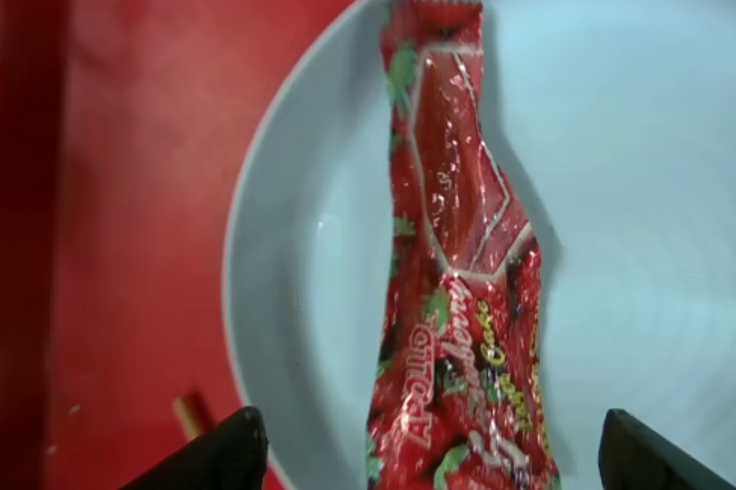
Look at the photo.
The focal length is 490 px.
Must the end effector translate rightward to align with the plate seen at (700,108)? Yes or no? yes
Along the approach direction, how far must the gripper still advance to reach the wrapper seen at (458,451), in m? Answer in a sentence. Only counting the approach direction, the wrapper seen at (458,451) is forward of the fingertip plane by 0.029 m.
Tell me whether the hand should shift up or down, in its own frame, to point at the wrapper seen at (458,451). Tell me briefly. Shift down.
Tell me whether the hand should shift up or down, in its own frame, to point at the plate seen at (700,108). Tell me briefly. It's up.
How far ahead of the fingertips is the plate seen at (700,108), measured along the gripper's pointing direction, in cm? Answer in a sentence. Moving straight along its axis, the tool tip reaches the level of the plate seen at (700,108) after 5.5 cm.
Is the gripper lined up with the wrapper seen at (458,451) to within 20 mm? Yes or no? no
